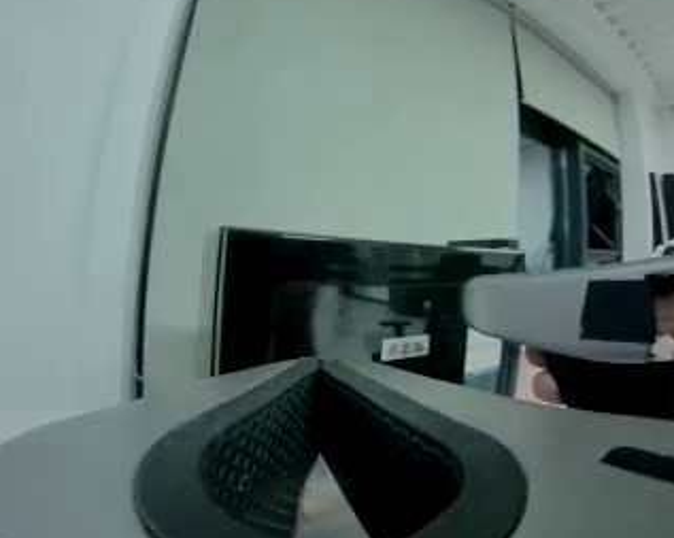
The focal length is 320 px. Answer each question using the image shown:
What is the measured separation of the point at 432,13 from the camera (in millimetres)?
1242

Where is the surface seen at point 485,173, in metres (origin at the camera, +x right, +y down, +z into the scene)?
(0.746, -0.450, 1.477)

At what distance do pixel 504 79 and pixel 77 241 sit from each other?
6.810 feet

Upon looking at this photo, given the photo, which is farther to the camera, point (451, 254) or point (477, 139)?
point (477, 139)

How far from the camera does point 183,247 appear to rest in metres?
0.89

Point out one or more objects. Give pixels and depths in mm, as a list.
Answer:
- fridge [347,300]: 311 mm

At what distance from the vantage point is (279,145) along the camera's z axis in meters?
0.99

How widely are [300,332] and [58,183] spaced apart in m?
0.75

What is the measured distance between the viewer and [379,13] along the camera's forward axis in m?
1.11

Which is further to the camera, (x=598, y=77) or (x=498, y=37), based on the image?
(x=598, y=77)

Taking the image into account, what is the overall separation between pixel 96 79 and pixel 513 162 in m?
1.88

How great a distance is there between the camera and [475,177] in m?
1.44

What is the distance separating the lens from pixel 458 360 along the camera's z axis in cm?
37.8

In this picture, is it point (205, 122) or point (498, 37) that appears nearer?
point (205, 122)

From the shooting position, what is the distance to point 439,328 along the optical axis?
36.0cm

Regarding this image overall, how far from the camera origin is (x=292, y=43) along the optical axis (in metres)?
0.96

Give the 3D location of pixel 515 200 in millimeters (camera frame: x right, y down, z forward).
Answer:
(976, -338, 1614)

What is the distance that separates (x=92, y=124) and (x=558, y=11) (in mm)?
2606
